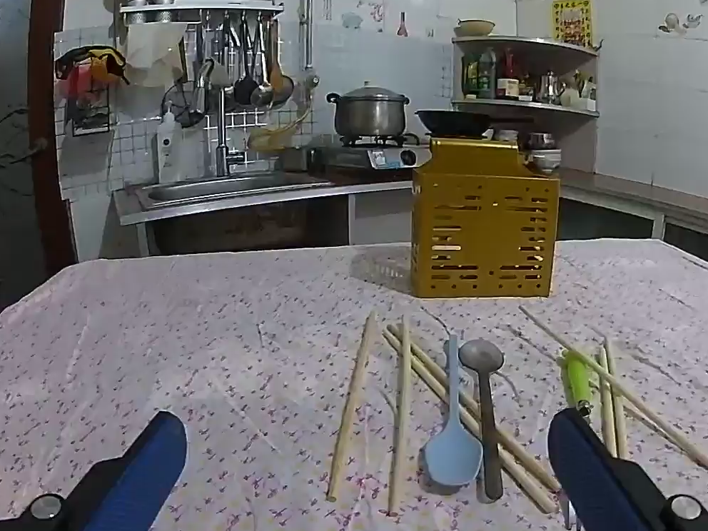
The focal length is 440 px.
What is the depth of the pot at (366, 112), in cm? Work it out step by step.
True size ≈ 22.7 cm
Edges: (335, 112), (404, 112)
Apparent size = 404 − 335 = 69 px
Depth = focal length × true size ÷ apparent size = 440 × 22.7 ÷ 69 = 144.8 cm
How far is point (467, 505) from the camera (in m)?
0.197
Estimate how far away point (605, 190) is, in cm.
140.2
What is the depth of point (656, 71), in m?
1.502
